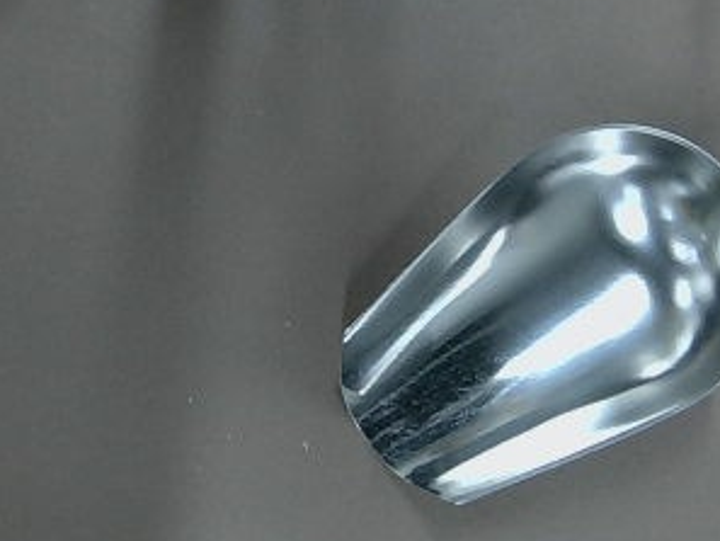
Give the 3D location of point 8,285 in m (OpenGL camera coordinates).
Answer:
(-0.125, -0.005, -0.392)

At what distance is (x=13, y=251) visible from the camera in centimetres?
39.4

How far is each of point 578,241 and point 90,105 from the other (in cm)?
17.9

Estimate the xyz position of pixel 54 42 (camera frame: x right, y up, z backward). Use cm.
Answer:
(-11.2, 8.3, -40.3)

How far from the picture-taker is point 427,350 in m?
0.38

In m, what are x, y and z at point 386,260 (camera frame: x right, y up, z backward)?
(0.009, 0.004, -0.404)

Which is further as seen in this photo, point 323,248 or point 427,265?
point 323,248

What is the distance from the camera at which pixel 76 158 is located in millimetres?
399

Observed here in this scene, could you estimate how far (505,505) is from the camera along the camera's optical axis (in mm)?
397

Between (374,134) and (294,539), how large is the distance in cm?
14.7

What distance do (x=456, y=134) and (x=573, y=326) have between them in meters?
0.08

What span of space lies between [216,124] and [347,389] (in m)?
0.11

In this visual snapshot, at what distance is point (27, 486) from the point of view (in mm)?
385

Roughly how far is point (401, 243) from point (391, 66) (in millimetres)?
66

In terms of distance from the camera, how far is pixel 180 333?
0.40 meters

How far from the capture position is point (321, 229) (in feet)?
1.32

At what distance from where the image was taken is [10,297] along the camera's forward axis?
392 mm

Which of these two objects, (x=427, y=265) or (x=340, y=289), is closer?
(x=427, y=265)

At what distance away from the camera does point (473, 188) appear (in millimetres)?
409

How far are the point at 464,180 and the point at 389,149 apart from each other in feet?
0.10

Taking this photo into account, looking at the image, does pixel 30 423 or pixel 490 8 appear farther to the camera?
pixel 490 8
